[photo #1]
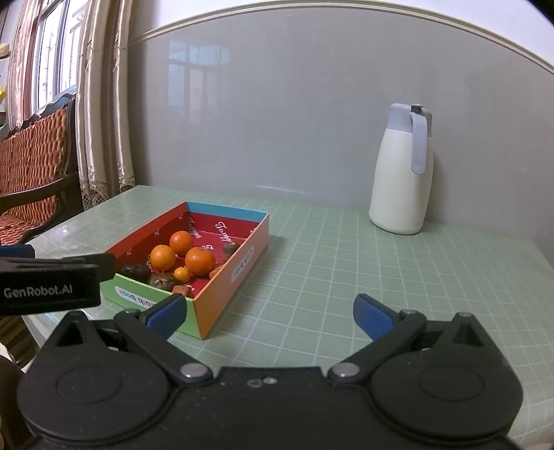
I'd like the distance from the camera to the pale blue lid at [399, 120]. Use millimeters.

around 424 millimetres

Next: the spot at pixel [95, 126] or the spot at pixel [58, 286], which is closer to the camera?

the spot at pixel [58, 286]

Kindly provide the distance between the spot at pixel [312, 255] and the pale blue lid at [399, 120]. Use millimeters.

around 315 millimetres

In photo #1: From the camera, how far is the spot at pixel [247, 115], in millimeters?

around 632 millimetres

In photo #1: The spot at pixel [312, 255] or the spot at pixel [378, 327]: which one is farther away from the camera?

the spot at pixel [312, 255]

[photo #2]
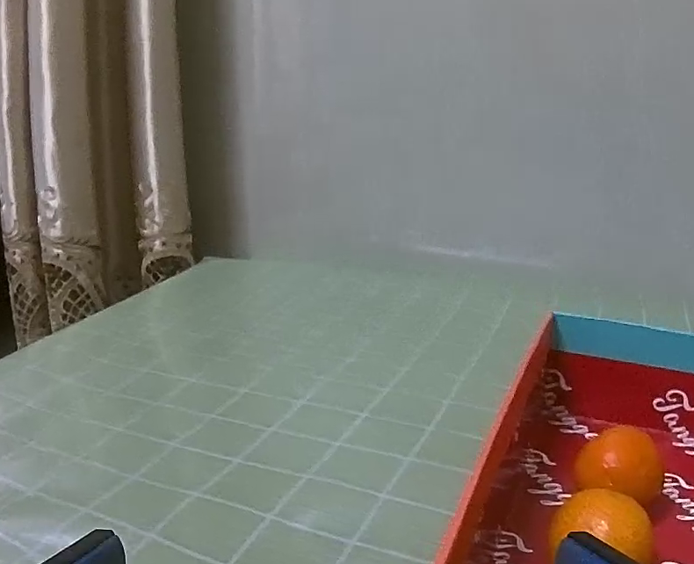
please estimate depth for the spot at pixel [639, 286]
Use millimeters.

around 560 millimetres

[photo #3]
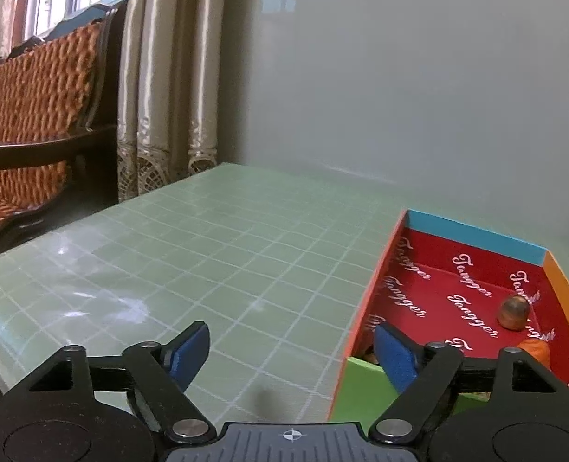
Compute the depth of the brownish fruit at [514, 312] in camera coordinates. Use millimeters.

around 247 millimetres

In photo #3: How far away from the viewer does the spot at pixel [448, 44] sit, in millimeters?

around 479 millimetres

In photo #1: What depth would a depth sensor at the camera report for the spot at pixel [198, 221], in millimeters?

around 476 millimetres

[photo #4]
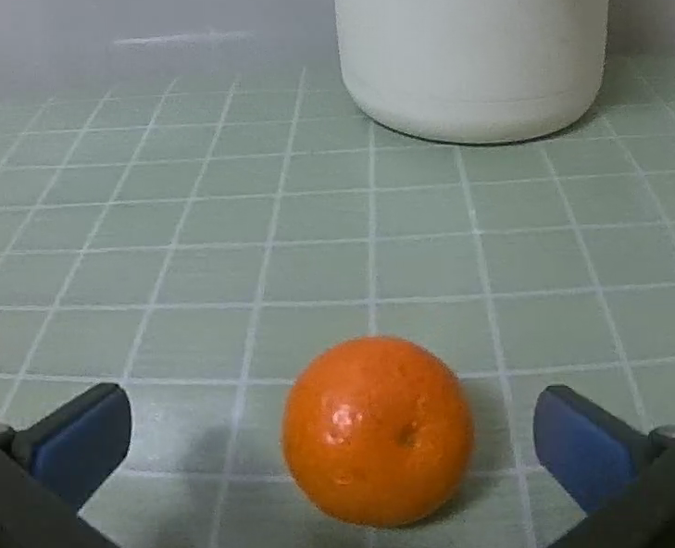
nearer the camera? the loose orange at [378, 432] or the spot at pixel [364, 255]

the loose orange at [378, 432]

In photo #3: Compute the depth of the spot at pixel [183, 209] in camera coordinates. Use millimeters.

around 435 millimetres

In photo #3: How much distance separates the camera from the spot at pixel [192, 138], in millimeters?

around 678 millimetres

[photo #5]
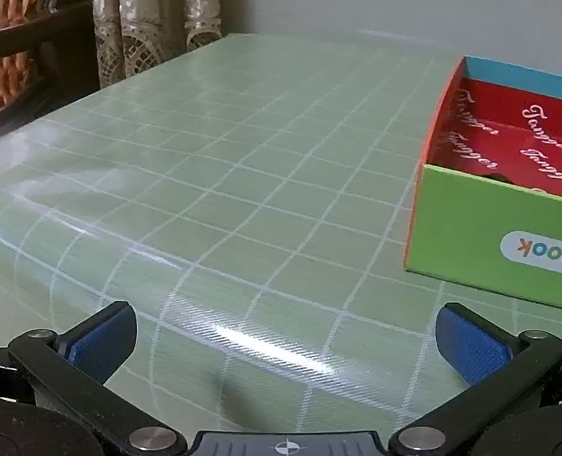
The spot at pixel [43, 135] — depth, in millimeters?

around 357 millimetres

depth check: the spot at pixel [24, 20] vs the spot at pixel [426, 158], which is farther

the spot at pixel [24, 20]

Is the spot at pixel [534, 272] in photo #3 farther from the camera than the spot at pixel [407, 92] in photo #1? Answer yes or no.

no

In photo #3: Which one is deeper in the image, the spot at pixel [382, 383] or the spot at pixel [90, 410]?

the spot at pixel [382, 383]

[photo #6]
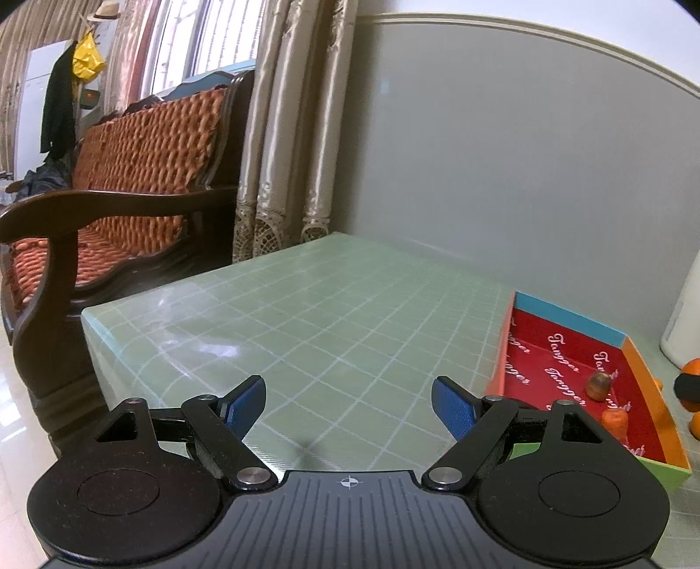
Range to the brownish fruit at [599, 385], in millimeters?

around 255 millimetres

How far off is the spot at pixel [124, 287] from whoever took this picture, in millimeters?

around 587 millimetres

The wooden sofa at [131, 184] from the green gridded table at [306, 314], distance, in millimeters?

around 973 millimetres

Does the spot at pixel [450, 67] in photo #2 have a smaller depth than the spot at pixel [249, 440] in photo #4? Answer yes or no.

no

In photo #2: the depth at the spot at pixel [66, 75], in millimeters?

around 608 millimetres

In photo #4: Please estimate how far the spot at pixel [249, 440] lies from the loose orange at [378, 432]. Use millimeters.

around 54 millimetres

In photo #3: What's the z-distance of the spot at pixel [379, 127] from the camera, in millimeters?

around 584 millimetres

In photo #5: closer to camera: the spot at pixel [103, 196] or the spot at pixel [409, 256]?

the spot at pixel [409, 256]

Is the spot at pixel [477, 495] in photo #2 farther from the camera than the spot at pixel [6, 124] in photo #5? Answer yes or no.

no

